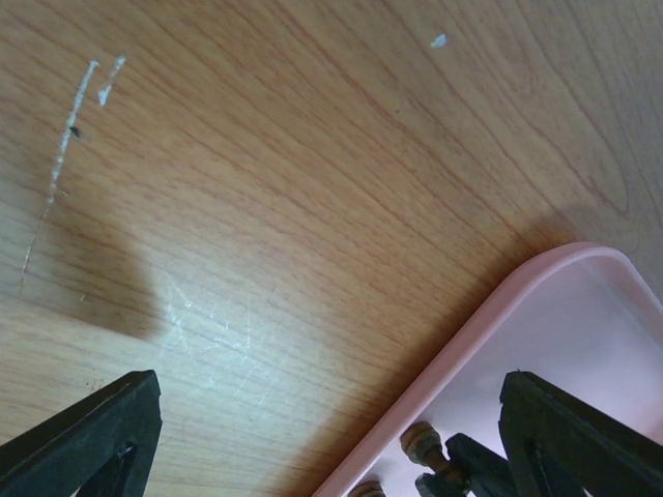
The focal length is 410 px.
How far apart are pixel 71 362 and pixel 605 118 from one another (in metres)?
0.170

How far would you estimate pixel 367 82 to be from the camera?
9.6 centimetres

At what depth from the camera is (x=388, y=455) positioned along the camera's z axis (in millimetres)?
166

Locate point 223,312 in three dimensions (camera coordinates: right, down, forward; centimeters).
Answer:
(-2.9, 1.7, 11.1)

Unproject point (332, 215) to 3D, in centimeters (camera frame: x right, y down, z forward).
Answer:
(0.1, -0.9, 10.9)

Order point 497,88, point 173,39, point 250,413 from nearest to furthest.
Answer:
point 173,39 → point 497,88 → point 250,413

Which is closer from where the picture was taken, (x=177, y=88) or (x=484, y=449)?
(x=177, y=88)

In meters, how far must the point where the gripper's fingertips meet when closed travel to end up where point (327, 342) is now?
0.035

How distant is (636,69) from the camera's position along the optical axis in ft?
0.401

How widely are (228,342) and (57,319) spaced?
0.043 meters

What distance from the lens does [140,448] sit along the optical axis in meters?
0.086

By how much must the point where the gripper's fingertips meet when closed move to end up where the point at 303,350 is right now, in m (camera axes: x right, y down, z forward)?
(-0.008, -0.003, 0.032)

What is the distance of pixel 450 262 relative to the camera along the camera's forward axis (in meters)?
0.132

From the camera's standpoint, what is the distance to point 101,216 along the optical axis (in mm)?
89

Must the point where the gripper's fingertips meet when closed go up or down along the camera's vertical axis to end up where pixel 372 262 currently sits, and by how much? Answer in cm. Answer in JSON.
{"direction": "up", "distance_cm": 3.1}

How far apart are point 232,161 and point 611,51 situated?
0.370 ft

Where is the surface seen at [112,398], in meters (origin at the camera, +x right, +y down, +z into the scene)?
(-0.042, 0.028, 0.077)

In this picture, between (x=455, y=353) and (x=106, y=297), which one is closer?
(x=106, y=297)

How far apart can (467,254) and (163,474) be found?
123 millimetres

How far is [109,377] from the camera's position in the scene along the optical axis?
108 millimetres

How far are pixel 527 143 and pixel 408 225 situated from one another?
44mm

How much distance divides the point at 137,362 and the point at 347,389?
7.1 centimetres

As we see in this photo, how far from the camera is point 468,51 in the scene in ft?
0.331

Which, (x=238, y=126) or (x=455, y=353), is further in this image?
(x=455, y=353)

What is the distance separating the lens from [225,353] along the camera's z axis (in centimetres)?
11.8

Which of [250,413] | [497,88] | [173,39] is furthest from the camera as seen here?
[250,413]

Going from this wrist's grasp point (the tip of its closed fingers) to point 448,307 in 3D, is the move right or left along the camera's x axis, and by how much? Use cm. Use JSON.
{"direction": "right", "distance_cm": 4.1}
